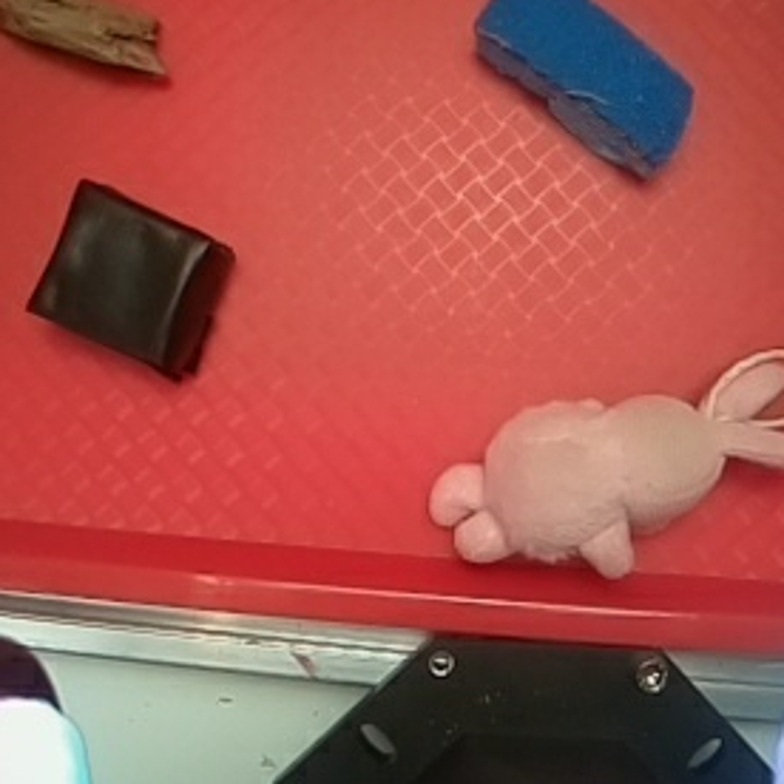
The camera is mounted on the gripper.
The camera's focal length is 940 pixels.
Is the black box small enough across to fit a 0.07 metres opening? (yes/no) yes
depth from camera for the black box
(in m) 0.266 metres
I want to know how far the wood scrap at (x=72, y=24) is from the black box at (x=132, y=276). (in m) 0.083 metres
